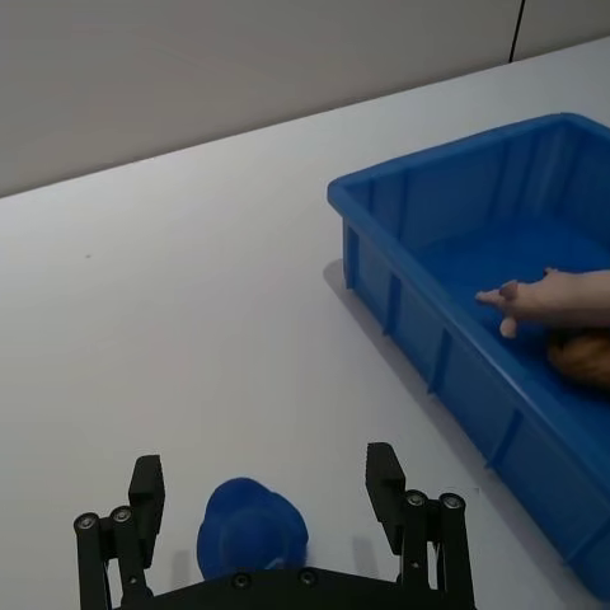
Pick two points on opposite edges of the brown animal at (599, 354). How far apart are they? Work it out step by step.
Physical size: about 2.9 cm
Edge pixels: (589, 385), (608, 329)
Size in the image = sqrt((608 - 589)^2 + (385 - 329)^2) = 59 px
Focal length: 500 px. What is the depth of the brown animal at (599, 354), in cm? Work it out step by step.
Depth = focal length * physical size / size in the image = 500 * 2.9 / 59 = 24.6 cm
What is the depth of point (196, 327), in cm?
30.4
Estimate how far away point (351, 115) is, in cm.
50.2
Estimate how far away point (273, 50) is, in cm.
45.6
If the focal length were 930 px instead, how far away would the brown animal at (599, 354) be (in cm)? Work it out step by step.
Depth = focal length * physical size / size in the image = 930 * 2.9 / 59 = 45.7 cm
